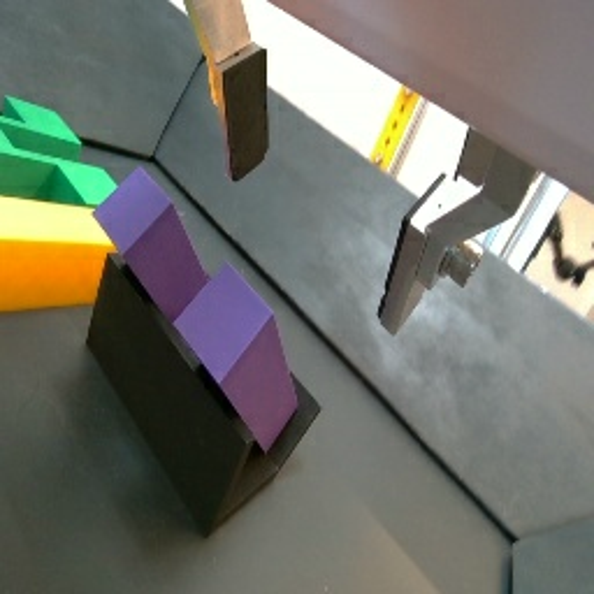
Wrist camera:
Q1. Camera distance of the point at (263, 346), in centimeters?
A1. 15.2 cm

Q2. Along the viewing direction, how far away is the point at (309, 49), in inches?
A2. 25.6 in

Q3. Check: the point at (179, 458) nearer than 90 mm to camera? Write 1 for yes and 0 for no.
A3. 0

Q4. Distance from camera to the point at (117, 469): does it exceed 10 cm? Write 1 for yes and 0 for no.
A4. 1

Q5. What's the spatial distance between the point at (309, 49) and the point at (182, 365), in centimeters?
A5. 60.1 cm

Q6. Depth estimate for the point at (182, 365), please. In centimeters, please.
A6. 17.6 cm

